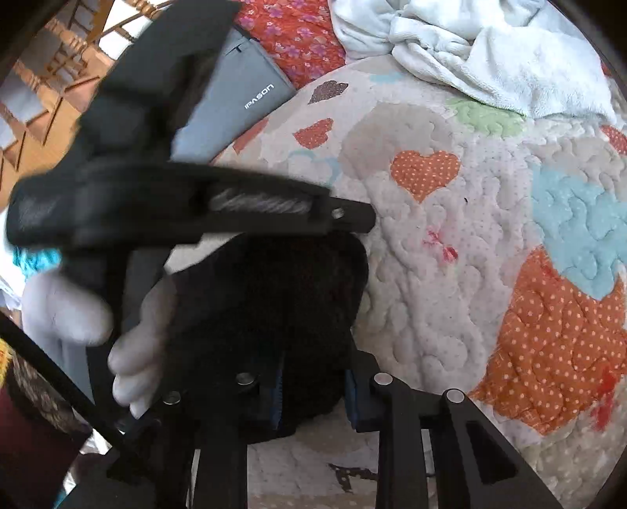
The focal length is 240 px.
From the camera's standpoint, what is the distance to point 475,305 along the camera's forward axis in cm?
10.2

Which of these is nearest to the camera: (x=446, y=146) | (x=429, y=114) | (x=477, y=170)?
(x=477, y=170)

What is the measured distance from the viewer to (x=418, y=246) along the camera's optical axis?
139 millimetres

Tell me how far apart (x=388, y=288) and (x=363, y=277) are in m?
0.017

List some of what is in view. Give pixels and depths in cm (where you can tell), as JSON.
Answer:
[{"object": "grey case", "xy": [235, 113], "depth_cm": 40.1}, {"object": "pants", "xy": [274, 313]}]

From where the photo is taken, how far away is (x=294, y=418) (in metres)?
0.114

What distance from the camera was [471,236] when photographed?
0.392 feet

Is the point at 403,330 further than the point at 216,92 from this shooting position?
No

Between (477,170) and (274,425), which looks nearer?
(274,425)

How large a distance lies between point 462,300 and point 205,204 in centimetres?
12.3

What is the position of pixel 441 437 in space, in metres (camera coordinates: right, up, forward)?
(0.043, -0.056, 0.056)

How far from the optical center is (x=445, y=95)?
0.599ft

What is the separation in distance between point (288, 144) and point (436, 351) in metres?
0.302

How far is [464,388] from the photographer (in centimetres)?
8.7

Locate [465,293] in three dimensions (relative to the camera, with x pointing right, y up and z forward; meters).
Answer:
(0.082, -0.013, 0.108)

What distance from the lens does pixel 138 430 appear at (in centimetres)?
4.5

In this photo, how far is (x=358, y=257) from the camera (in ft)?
0.471

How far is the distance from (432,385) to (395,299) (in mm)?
53
